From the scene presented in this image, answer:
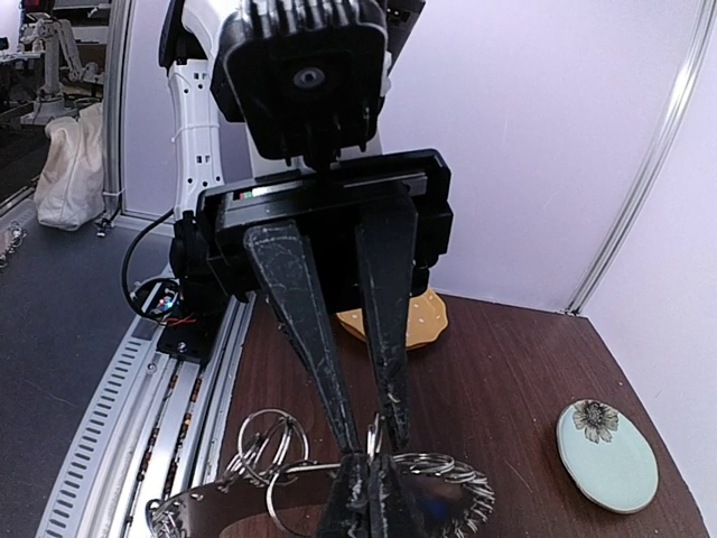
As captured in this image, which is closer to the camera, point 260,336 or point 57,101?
point 260,336

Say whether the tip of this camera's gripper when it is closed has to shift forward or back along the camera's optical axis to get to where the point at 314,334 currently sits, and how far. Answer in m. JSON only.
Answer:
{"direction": "forward", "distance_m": 0.020}

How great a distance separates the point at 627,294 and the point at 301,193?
787 mm

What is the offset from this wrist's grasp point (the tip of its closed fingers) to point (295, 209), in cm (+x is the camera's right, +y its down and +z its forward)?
(-2.5, -7.4, 3.5)

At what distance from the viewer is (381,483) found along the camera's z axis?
7.5cm

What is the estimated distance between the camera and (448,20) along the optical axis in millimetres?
494

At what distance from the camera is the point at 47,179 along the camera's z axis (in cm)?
49.8

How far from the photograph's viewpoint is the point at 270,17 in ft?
0.20

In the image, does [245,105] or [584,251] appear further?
[584,251]

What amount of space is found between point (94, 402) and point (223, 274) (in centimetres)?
33.2

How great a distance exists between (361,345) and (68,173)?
21.88 inches

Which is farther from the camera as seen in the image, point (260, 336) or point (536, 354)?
point (536, 354)

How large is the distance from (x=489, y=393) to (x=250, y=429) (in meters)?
0.33

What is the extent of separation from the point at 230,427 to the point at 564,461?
1.344 feet

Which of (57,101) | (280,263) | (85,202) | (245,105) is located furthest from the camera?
(57,101)

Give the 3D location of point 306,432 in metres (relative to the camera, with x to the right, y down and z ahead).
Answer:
(-0.063, 0.182, 0.388)

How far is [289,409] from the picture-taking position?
40.7cm

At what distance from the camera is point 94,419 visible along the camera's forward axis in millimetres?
310

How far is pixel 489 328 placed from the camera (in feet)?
2.08

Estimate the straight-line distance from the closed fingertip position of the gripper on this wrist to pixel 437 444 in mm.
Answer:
369

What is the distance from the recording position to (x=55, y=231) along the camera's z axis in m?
0.52

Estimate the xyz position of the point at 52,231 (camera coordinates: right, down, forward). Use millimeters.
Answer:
(-558, -62, 522)

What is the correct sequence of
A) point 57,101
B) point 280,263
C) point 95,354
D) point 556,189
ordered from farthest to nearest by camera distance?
point 57,101
point 556,189
point 95,354
point 280,263

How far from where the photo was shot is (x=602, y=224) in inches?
28.04

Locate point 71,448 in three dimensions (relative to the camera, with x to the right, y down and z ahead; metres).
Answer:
(-0.294, 0.183, 0.273)

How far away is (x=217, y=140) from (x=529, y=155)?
20.55 inches

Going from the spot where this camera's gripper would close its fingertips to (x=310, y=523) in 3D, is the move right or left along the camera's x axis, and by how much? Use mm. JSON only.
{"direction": "left", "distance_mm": 51}
